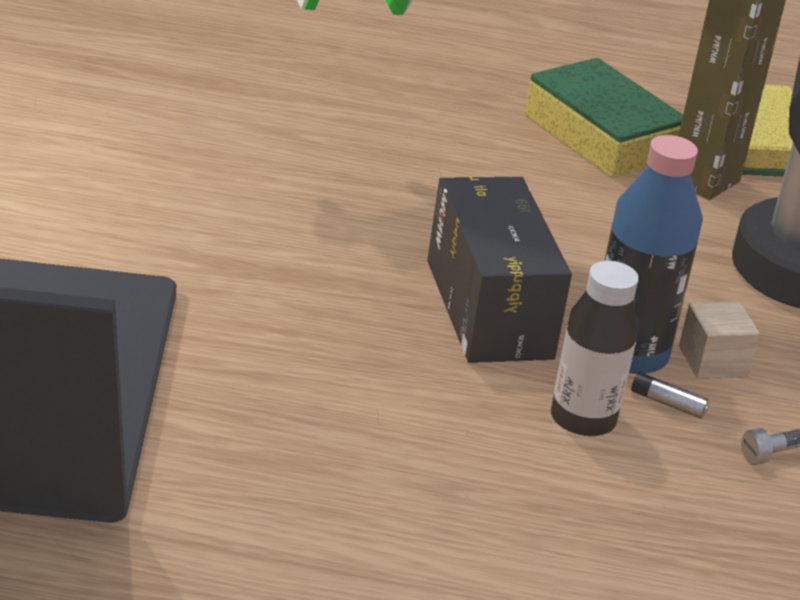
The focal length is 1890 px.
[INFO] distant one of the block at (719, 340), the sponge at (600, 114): The sponge.
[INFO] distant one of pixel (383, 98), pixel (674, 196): Pixel (383, 98).
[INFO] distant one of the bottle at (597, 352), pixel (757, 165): Pixel (757, 165).
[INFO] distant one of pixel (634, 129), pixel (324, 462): Pixel (634, 129).
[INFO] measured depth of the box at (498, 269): 123cm.
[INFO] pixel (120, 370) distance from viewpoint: 119cm.
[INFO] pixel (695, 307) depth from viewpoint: 128cm.
